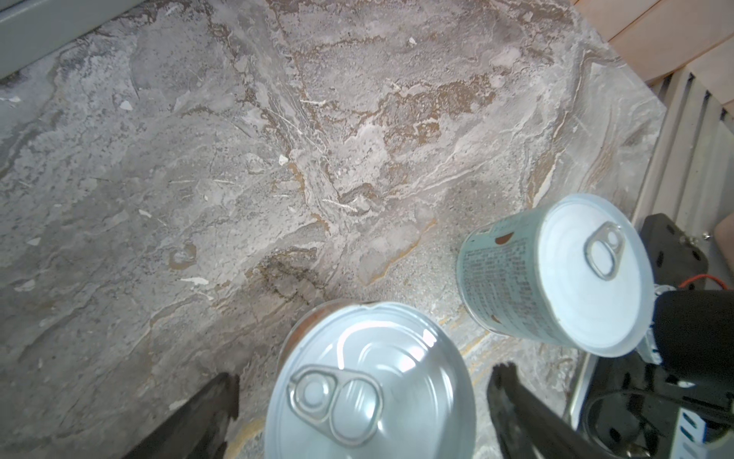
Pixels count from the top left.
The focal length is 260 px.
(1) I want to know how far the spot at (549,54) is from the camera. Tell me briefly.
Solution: The camera is 24.7cm from the spot at (549,54).
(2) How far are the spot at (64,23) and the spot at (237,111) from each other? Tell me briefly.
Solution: They're about 8.8cm apart.
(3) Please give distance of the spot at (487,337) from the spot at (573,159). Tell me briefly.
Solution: Somewhere around 17.3cm.
